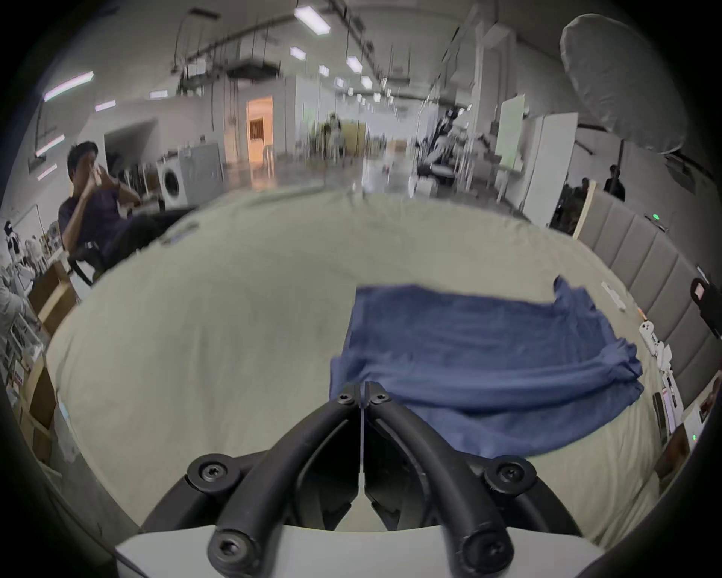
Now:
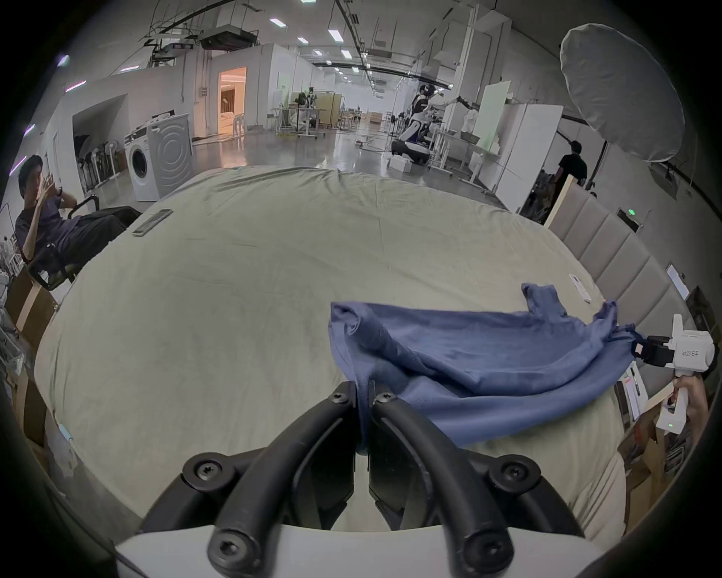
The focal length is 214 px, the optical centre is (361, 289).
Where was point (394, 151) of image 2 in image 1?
[420, 175]
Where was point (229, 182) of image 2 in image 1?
[256, 200]
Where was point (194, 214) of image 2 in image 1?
[222, 227]
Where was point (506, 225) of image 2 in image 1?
[533, 237]
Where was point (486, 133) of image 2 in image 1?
[508, 151]
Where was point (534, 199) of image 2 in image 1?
[561, 214]
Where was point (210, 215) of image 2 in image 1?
[236, 229]
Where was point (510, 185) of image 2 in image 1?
[536, 201]
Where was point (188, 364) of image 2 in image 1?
[195, 359]
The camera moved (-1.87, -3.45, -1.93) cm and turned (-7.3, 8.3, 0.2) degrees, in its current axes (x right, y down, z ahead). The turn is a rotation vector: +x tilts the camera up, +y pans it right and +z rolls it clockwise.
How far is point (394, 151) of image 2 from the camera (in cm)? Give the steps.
In image 1: (420, 175)
Lens distortion: too large to triangulate
Estimated depth ≈ 330.5 cm
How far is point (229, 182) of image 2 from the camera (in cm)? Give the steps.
In image 1: (256, 200)
Lens distortion: too large to triangulate
Estimated depth ≈ 65.7 cm
